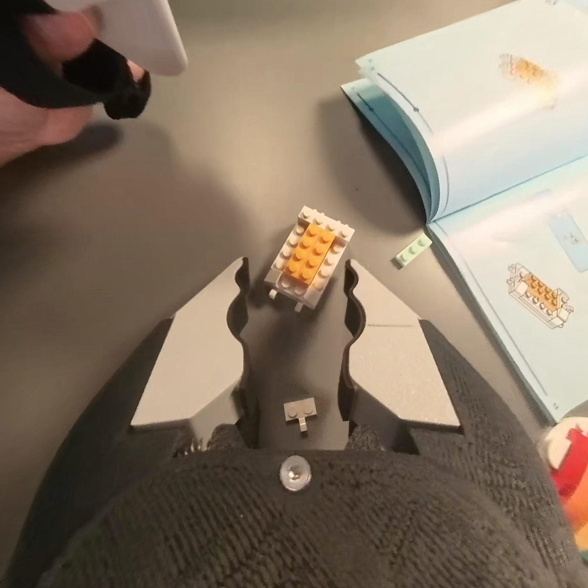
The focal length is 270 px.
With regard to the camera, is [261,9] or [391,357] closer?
[391,357]

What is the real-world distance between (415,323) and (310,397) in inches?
3.07

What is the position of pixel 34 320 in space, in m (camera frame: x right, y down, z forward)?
(-0.141, 0.014, 0.150)

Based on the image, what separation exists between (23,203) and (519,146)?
295mm

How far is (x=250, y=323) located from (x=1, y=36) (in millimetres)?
130

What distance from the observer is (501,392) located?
0.488 ft

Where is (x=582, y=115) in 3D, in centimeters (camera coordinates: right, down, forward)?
(17.2, -10.7, 15.5)

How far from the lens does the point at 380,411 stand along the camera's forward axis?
66 mm

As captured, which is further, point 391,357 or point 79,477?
point 391,357

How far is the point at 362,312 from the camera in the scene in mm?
95

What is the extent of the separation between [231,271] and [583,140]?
0.234 metres

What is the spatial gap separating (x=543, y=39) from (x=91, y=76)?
0.806ft

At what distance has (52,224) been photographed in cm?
16.3

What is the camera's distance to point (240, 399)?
0.072 meters

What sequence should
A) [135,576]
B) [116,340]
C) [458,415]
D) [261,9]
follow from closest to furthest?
[135,576] → [458,415] → [116,340] → [261,9]

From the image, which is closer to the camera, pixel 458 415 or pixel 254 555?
pixel 254 555

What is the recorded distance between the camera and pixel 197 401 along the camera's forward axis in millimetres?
68

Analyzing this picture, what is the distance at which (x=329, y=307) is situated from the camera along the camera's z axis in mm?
157

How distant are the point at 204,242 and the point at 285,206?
2.17 inches

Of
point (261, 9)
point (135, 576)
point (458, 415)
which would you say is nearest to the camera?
point (135, 576)

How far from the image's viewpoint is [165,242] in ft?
0.534

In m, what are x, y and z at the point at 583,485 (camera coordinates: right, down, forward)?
(0.139, 0.091, 0.131)

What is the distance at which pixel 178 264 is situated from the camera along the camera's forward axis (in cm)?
16.0
